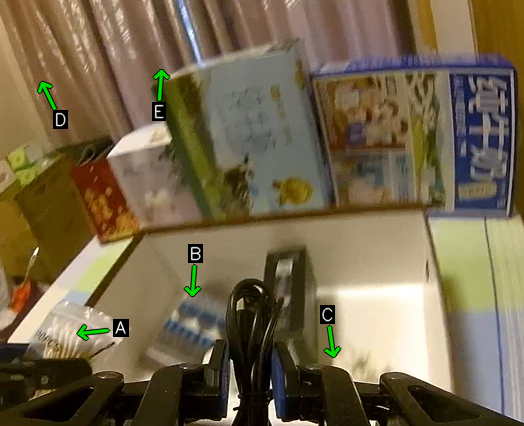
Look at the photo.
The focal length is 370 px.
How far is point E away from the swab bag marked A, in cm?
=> 145.8
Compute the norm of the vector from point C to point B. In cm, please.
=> 19.7
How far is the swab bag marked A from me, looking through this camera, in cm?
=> 20.4
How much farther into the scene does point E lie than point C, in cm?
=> 109.7
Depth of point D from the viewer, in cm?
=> 164.2
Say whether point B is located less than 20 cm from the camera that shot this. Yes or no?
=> no
